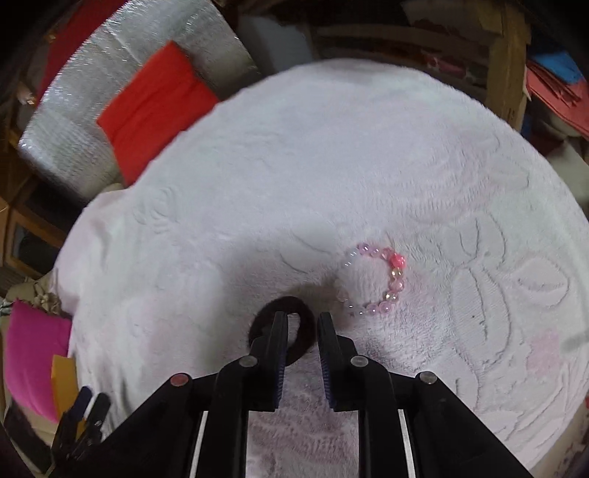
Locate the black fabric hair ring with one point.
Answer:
(305, 332)

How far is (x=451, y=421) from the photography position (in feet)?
0.144

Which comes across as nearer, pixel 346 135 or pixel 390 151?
pixel 390 151

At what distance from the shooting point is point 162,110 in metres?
0.486

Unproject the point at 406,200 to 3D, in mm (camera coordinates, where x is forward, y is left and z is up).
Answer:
(150, -80, 44)

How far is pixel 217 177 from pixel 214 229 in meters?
0.083

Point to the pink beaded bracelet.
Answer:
(375, 283)

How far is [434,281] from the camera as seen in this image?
0.401 ft

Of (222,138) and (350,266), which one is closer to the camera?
(350,266)

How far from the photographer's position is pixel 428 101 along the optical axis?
7.30 inches

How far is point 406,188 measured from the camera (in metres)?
0.154

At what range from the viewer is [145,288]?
0.731 feet

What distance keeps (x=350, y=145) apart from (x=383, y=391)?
20.0cm

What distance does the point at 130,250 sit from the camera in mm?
286

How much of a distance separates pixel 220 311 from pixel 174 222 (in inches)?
5.92

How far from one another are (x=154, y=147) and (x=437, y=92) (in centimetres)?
70.6

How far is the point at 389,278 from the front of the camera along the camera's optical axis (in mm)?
134

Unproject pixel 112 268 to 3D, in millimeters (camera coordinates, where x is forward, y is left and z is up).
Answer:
(309, 337, -17)

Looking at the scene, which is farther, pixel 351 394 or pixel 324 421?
pixel 324 421
